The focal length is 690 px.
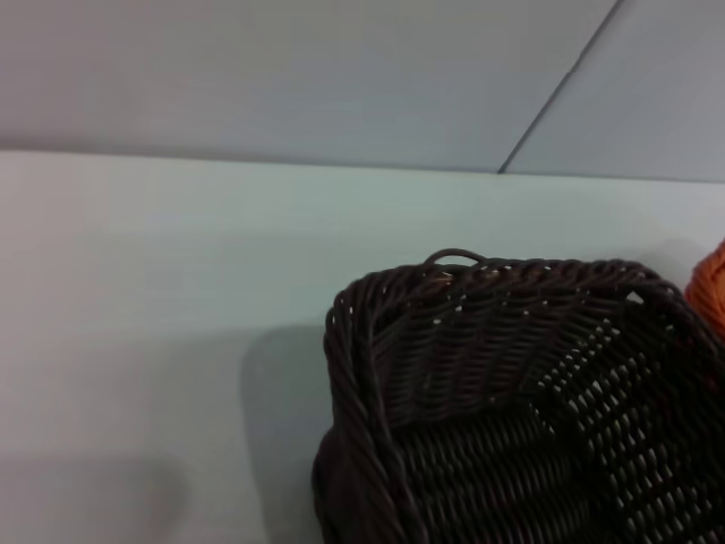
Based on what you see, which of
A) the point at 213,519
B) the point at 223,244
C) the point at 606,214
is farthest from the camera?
the point at 606,214

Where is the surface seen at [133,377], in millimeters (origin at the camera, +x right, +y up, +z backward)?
(-124, -58, -390)

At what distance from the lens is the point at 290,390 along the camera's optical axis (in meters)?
0.416

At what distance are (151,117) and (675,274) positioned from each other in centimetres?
43.8

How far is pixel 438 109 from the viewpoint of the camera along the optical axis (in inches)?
20.27

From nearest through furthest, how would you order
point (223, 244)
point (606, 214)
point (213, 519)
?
1. point (213, 519)
2. point (223, 244)
3. point (606, 214)

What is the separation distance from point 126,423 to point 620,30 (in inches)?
15.76

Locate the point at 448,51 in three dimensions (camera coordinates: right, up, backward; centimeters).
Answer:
(6.2, 15.0, -46.4)

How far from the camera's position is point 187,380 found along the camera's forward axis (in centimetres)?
39.9

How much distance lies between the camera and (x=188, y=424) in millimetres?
384

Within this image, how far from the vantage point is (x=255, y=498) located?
0.371 m

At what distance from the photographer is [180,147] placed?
493 mm

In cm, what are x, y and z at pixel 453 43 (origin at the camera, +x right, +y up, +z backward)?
(6.5, 15.3, -45.9)

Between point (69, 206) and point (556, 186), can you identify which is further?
point (556, 186)

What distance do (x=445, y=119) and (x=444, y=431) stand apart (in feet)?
0.794

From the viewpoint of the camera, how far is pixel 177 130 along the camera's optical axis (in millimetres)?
477

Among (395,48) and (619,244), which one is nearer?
(395,48)

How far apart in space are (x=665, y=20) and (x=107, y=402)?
1.412 ft

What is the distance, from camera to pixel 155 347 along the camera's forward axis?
405 mm

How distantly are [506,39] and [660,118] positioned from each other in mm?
191

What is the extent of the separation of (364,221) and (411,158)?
0.253 feet

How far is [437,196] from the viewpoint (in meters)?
0.566

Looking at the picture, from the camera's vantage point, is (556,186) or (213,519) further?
(556,186)
